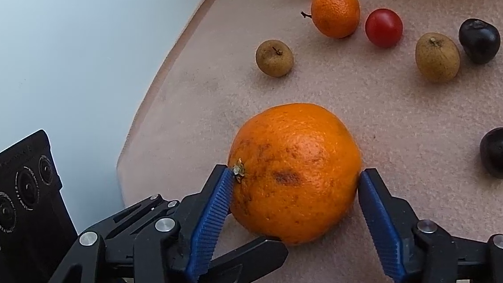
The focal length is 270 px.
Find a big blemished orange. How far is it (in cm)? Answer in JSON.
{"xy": [295, 174], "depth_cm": 10.5}
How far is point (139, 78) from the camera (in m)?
0.322
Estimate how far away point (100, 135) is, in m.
0.301
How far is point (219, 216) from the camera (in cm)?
9.3
